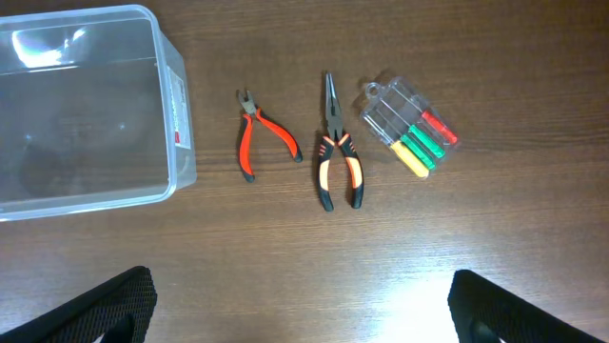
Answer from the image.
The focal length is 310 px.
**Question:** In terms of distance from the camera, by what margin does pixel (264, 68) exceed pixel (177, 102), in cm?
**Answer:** Just about 5.9 centimetres.

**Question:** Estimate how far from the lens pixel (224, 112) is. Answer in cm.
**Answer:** It's roughly 38.9 centimetres from the lens.

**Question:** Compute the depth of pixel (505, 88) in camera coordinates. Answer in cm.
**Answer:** Roughly 39.0 centimetres.

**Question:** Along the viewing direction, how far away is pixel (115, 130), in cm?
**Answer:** Somewhere near 38.7 centimetres.

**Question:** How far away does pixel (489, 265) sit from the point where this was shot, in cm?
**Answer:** Looks like 39.4 centimetres.

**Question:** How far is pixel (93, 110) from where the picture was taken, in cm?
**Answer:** Depth: 38.7 centimetres.

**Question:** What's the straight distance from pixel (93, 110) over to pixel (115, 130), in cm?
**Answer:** approx 3.7 centimetres

